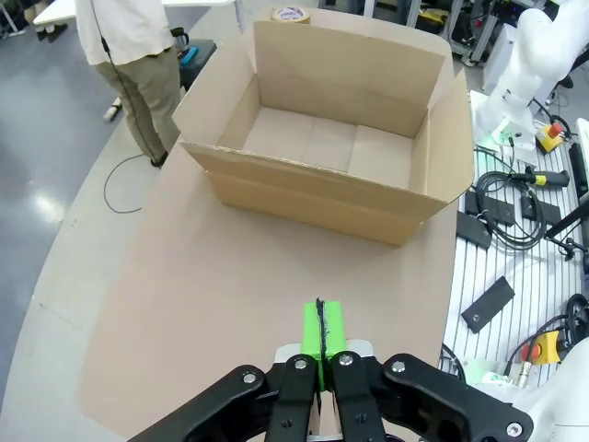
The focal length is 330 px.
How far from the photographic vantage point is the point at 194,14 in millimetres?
2346

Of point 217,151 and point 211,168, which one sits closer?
point 217,151

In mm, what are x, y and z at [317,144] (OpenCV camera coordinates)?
(53, -165, 666)

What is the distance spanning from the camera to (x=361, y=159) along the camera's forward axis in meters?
0.650

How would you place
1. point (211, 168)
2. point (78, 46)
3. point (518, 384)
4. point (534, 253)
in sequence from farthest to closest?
point (78, 46) > point (534, 253) > point (518, 384) > point (211, 168)

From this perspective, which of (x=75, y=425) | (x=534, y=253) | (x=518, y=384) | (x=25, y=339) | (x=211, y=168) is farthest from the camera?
(x=25, y=339)

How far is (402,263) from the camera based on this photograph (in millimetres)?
561

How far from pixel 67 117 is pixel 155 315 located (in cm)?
221.6

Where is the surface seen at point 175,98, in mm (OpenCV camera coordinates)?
(-484, -525, 1257)

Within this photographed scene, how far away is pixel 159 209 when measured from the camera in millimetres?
608

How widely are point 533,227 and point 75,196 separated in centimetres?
215.1

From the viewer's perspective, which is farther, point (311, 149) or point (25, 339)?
point (25, 339)

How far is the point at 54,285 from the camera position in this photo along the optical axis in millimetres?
1436

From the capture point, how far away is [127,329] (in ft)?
1.690

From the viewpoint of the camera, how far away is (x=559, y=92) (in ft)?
6.685

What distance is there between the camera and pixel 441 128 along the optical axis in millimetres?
509

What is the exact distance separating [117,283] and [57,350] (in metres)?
1.255

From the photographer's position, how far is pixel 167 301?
0.537m

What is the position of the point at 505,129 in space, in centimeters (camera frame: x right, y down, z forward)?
(61.5, -27.4, 79.3)

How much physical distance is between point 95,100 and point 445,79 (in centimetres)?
228.2

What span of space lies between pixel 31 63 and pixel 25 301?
8.462 feet

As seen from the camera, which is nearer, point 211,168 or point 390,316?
point 211,168

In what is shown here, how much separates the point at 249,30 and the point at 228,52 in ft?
1.381
